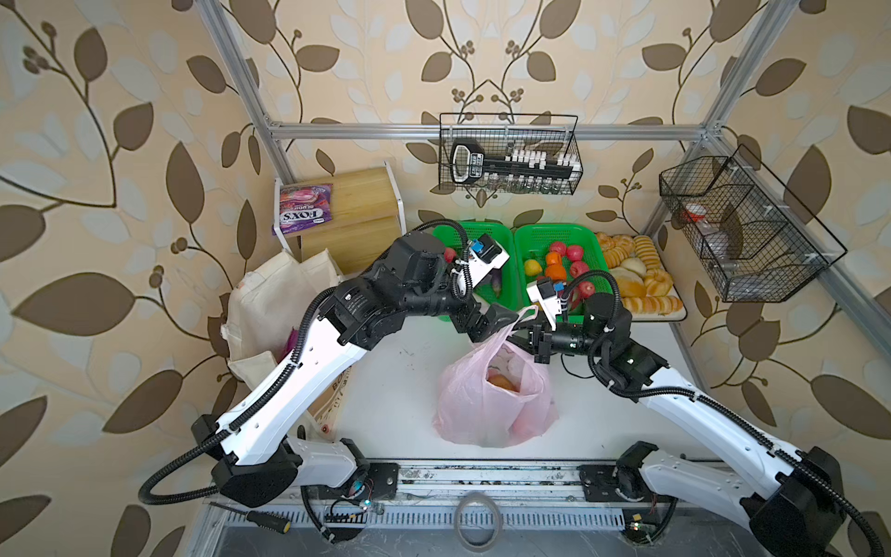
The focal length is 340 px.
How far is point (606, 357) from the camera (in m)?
0.563
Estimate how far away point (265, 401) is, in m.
0.389
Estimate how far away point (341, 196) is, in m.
0.874
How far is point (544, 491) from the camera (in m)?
0.743
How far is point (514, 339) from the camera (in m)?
0.658
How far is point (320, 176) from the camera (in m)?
1.042
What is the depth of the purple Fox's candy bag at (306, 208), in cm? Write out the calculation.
Actual span ≈ 12.6 cm
Opposite edges: (278, 208), (333, 208)
Span in the image = 333 - 278 = 55 px
Depth = focal length · actual span / span in the image = 340 · 12.6 / 55 = 77.9 cm
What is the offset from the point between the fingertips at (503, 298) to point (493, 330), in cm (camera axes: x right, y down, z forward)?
-2.2, 4.7, -5.3
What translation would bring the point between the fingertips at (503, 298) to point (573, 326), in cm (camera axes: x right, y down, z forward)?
13.2, 5.3, 3.7
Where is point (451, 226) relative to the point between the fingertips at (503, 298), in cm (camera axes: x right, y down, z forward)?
-8.9, -11.4, -7.6
